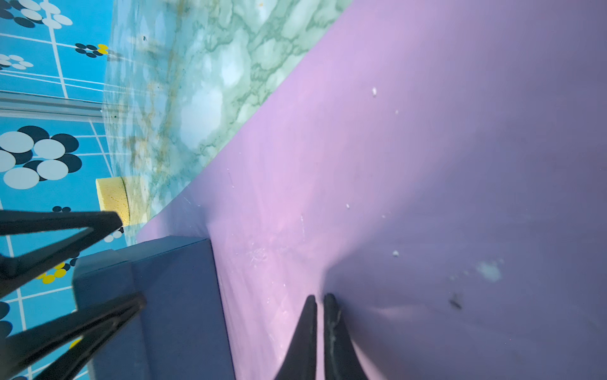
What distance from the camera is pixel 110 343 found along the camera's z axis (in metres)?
0.124

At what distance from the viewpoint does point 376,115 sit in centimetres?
7.2

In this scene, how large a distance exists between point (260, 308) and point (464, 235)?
0.417 feet

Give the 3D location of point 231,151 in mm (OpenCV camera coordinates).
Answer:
(-58, -20, 138)

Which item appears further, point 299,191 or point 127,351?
point 127,351

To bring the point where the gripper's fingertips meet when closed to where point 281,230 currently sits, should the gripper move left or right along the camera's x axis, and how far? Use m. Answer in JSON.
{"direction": "left", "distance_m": 0.020}

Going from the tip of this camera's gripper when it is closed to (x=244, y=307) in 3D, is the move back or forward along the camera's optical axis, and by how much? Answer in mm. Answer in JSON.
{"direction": "forward", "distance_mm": 57}

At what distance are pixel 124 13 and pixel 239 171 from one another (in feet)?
1.043

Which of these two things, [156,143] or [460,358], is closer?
[460,358]

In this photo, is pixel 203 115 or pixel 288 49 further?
pixel 203 115

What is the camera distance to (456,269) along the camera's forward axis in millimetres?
62

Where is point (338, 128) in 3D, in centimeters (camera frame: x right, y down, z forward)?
(0.7, -2.0, 8.3)

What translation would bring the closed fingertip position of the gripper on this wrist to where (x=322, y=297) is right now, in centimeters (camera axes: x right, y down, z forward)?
(0.2, -0.1, 0.5)

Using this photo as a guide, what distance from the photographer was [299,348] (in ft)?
0.206

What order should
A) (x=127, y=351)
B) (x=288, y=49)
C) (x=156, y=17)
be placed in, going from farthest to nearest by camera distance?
1. (x=156, y=17)
2. (x=127, y=351)
3. (x=288, y=49)

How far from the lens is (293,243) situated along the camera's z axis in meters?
0.108

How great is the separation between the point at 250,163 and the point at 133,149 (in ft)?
1.111

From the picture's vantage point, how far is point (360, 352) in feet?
0.291

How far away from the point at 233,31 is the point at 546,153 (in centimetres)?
14.8

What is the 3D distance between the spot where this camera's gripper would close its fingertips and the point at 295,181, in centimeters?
5.4

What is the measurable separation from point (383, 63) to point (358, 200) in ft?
0.147

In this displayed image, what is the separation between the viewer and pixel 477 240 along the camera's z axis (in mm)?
58

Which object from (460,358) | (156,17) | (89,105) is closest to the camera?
(460,358)

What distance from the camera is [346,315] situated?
0.091 m

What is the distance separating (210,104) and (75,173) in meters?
0.671

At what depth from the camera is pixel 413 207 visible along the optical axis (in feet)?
0.224

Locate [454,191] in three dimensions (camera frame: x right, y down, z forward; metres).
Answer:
(0.038, 0.002, 0.060)
